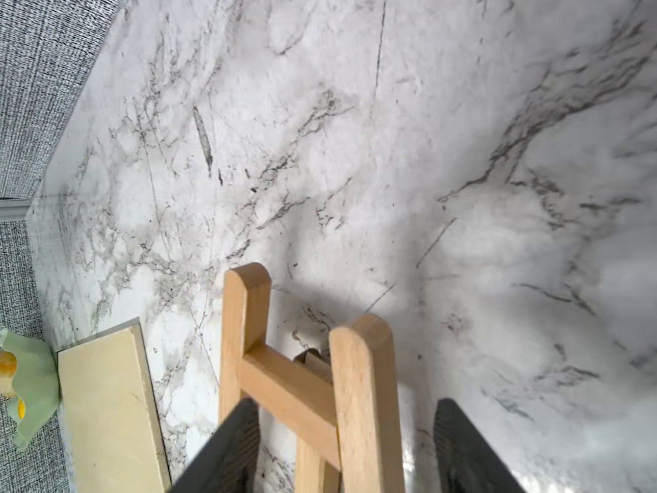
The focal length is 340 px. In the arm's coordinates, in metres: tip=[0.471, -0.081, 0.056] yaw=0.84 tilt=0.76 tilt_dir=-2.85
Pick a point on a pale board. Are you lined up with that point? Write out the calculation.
Pale board: at (106, 387)
Going straight down, the gripper lands at: (380, 399)
Offset right in the picture ≈ -0.411 m
Offset up in the picture ≈ -0.157 m, ignoring height (the point only appears above the landing spot because of the viewpoint)
Picture right, in the arm's axes = (cos(yaw), sin(yaw)) = (cos(0.84), sin(0.84)) = (0.667, 0.745)
Picture up, in the arm's axes = (-sin(yaw), cos(yaw)) = (-0.745, 0.667)
Move = offset right × picture right + offset up × picture up = -0.411 × (0.667, 0.745) + (-0.157) × (-0.745, 0.667) = (-0.157, -0.411) m
New position = tip + move = (0.471, -0.081) + (-0.157, -0.411) = (0.314, -0.492) m
Length of the move = √((-0.157)² + (-0.411)²) = 0.440 m
Lined up (within 0.02 m)? 0.440 ≥ 0.02, so no
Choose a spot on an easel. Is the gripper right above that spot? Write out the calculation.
Easel: at (337, 408)
Going straight down, the gripper lands at: (380, 399)
Offset right in the picture ≈ -0.016 m
Offset up in the picture ≈ -0.009 m
Picture right, in the arm's axes = (cos(yaw), sin(yaw)) = (cos(0.84), sin(0.84)) = (0.667, 0.745)
Picture up, in the arm's axes = (-sin(yaw), cos(yaw)) = (-0.745, 0.667)
Move = offset right × picture right + offset up × picture up = -0.016 × (0.667, 0.745) + (-0.009) × (-0.745, 0.667) = (-0.004, -0.018) m
New position = tip + move = (0.471, -0.081) + (-0.004, -0.018) = (0.467, -0.099) m
Length of the move = √((-0.004)² + (-0.018)²) = 0.018 m
Lined up (within 0.02 m)? 0.018 < 0.02, so yes
